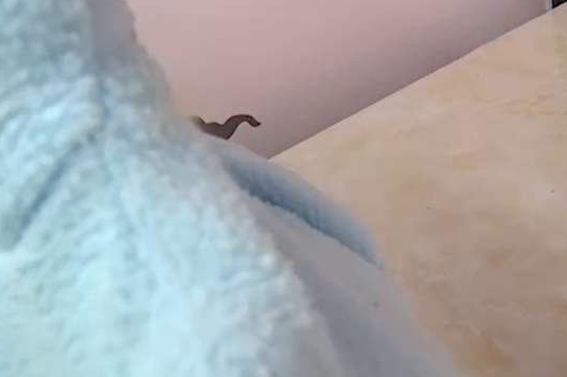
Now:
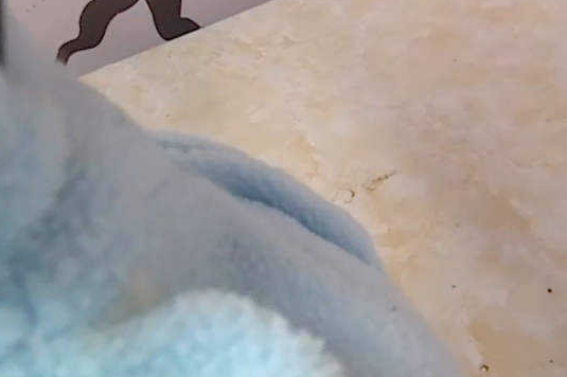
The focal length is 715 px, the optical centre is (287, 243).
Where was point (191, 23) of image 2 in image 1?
hidden
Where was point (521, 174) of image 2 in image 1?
[500, 313]
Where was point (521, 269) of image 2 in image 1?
out of view
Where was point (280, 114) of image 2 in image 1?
hidden
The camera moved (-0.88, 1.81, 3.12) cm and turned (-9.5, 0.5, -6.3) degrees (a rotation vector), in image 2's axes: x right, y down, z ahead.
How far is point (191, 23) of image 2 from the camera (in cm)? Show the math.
In image 1: hidden, so can't triangulate
Depth by eye ≈ 70.0 cm
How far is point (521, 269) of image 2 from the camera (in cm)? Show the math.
In image 1: out of view, so can't triangulate
Depth by eye ≈ 34.8 cm
